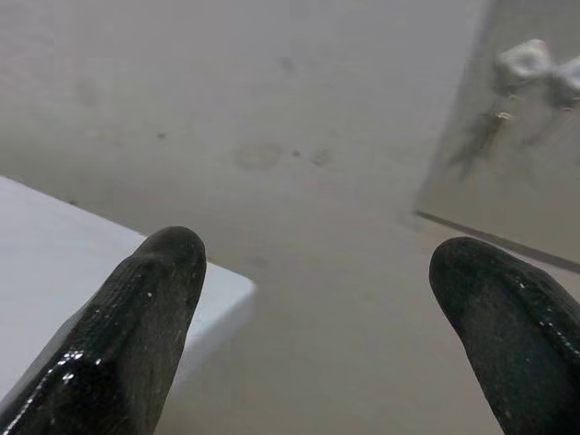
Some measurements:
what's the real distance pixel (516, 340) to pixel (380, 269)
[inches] About 17.8 in
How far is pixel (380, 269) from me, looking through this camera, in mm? About 510 mm
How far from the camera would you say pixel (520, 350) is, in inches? About 2.6 in
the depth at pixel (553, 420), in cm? About 6.0 cm
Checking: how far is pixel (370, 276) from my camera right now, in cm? About 51.6 cm
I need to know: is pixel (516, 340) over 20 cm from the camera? Nope
